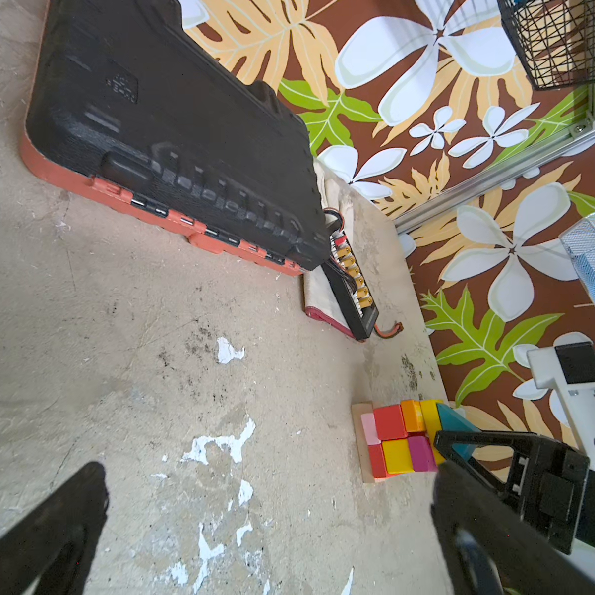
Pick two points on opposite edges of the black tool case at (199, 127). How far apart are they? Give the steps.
Actual size ≈ 25.2 cm
Opposite edges: (39, 60), (316, 177)
Size in pixels = sqrt((316 - 39)^2 + (177 - 60)^2) = 301 px
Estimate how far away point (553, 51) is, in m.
0.478
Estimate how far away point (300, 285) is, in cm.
39.1
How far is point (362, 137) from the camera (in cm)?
58.3
